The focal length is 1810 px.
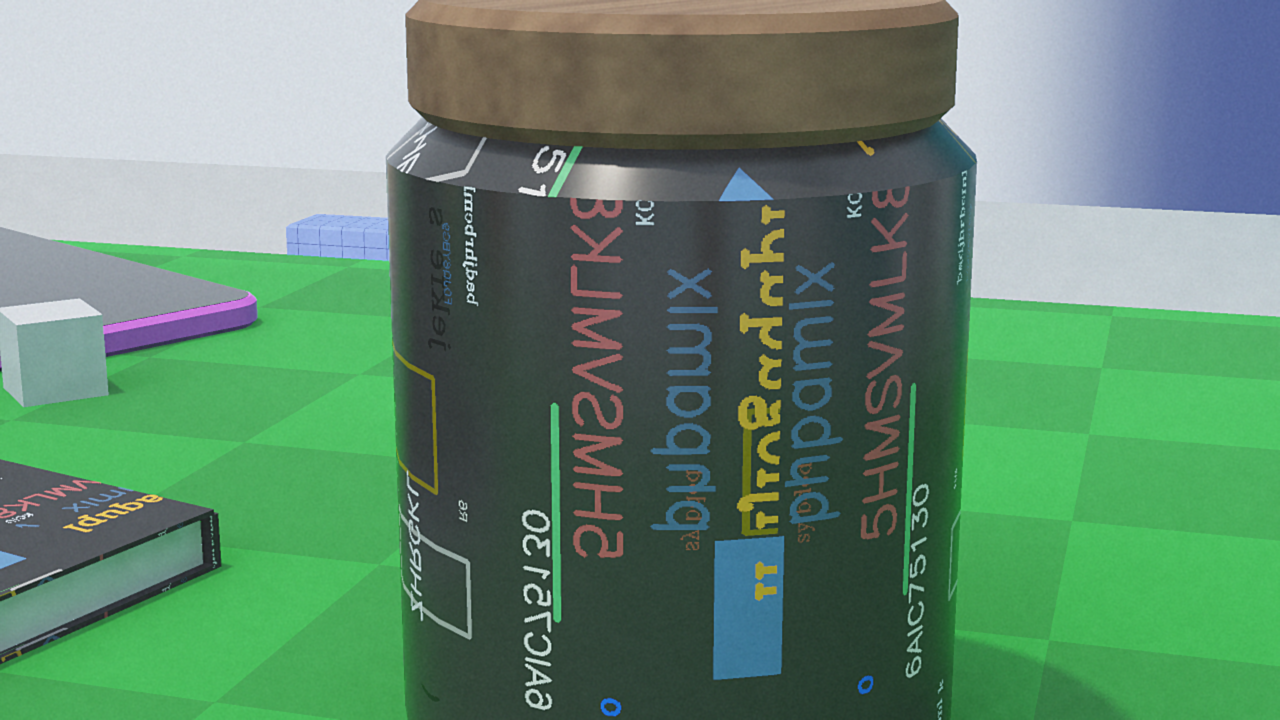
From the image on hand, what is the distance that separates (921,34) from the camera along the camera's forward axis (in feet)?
0.70

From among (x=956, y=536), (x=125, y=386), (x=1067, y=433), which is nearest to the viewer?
(x=956, y=536)

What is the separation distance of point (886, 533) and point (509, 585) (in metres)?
0.05

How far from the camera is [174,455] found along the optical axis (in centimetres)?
38.3

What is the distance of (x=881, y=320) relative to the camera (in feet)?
0.70

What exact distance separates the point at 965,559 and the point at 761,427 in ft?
0.42

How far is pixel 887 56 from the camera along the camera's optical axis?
0.684 feet

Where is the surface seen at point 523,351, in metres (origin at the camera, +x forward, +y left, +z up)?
(0.211, 0.014, 0.001)

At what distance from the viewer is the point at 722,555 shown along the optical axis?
0.695 ft

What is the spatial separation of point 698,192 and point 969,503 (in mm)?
169

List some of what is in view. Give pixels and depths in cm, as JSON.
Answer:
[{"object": "cube", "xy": [53, 352], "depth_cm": 41.9}]

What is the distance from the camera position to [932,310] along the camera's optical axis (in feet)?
0.72

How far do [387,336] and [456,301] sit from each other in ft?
0.89

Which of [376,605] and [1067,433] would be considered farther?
[1067,433]

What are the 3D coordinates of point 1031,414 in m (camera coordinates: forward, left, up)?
(0.413, -0.089, -0.012)

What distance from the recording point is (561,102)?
0.20 m

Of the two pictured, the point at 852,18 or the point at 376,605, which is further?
the point at 376,605

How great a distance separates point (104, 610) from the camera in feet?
0.98
